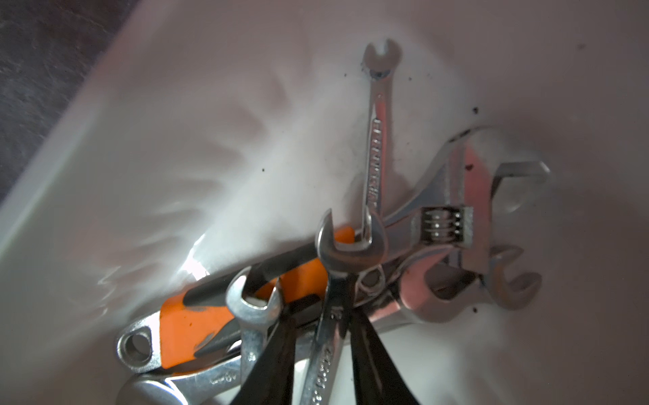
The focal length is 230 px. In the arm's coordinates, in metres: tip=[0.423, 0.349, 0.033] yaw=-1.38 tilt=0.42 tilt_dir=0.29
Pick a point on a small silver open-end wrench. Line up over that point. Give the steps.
Small silver open-end wrench: pixel (258, 317)
Spot straight below the gripper: (321, 329)
Error right in the picture ≈ -0.025 m
Error up in the picture ≈ 0.006 m
Picture right, in the arm's axes = (cos(yaw), sin(yaw)) = (cos(-1.38), sin(-1.38)) = (0.190, -0.982)
Picture up, in the arm's axes = (-sin(yaw), cos(yaw)) = (0.982, 0.190)
Move = error right × picture right + error up × picture up = -0.025 × (0.190, -0.982) + 0.006 × (0.982, 0.190) = (0.001, 0.026) m
Goal = tip + move = (0.423, 0.349) + (0.001, 0.026) = (0.424, 0.375) m
Length of the move = √(0.001² + 0.026²) = 0.026 m
Lined up to begin with (within 0.02 m)? 0.026 ≥ 0.02, so no
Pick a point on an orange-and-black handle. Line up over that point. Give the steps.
Orange-and-black handle: pixel (199, 326)
Spot straight below the gripper: (321, 329)
Error right in the picture ≈ -0.055 m
Error up in the picture ≈ -0.003 m
Picture right, in the arm's axes = (cos(yaw), sin(yaw)) = (cos(-1.38), sin(-1.38)) = (0.190, -0.982)
Picture up, in the arm's axes = (-sin(yaw), cos(yaw)) = (0.982, 0.190)
Move = error right × picture right + error up × picture up = -0.055 × (0.190, -0.982) + (-0.003) × (0.982, 0.190) = (-0.013, 0.053) m
Goal = tip + move = (0.423, 0.349) + (-0.013, 0.053) = (0.410, 0.402) m
Length of the move = √((-0.013)² + 0.053²) = 0.055 m
Lined up to begin with (within 0.02 m)? 0.055 ≥ 0.02, so no
